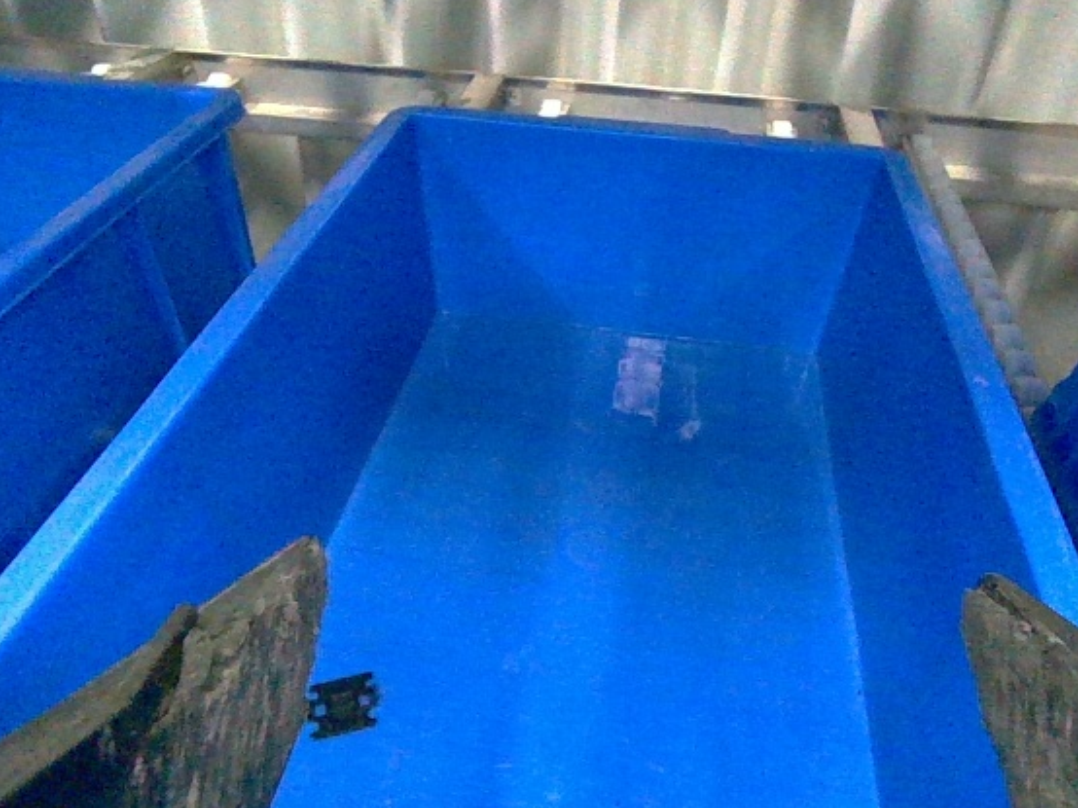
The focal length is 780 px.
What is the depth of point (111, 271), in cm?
43.2
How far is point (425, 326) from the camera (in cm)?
63.9
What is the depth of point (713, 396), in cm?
60.1
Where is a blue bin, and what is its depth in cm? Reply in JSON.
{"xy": [637, 415], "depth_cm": 58.0}
